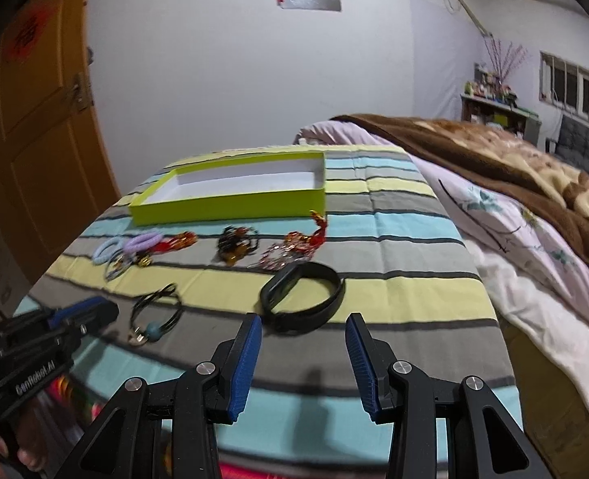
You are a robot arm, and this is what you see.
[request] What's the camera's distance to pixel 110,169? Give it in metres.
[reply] Approximately 0.883 metres.
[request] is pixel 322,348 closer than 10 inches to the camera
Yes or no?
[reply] yes
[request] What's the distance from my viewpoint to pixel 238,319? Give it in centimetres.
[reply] It's about 17.7 centimetres away.
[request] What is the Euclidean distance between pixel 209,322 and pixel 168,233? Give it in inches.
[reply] I get 6.6 inches.
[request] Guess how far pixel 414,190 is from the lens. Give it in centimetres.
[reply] 31.7 centimetres or so.
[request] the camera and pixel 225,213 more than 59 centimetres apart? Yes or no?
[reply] no
